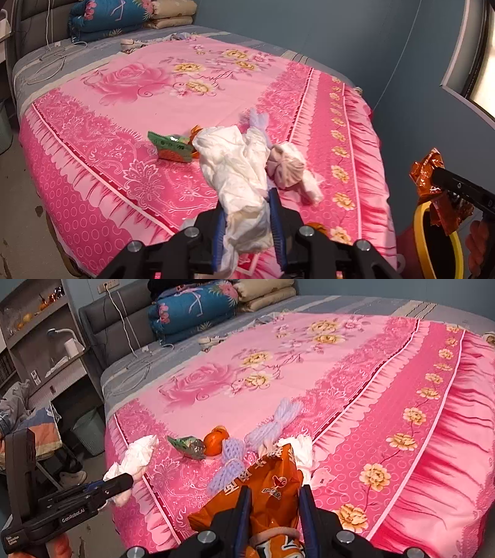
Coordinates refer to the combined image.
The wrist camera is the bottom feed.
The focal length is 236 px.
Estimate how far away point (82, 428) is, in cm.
130.4
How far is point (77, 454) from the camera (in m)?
1.458
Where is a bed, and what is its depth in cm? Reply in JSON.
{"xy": [408, 421], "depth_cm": 40.6}
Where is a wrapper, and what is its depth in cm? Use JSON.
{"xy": [187, 446], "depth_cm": 42.7}
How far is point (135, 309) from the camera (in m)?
1.541
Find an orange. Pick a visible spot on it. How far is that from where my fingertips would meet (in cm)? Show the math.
Where the fingertips would meet: at (278, 497), depth ~ 12.9 cm
Orange: at (216, 443), depth ~ 45.3 cm
Ahead = object depth - fingertip depth = 45.3 - 12.9 = 32.4 cm
Right of the fingertips ~ -11.9 cm
Down from the fingertips ~ -1.5 cm
Total distance = sqrt(ahead**2 + right**2 + down**2) = sqrt(32.4**2 + (-11.9)**2 + (-1.5)**2) = 34.5 cm
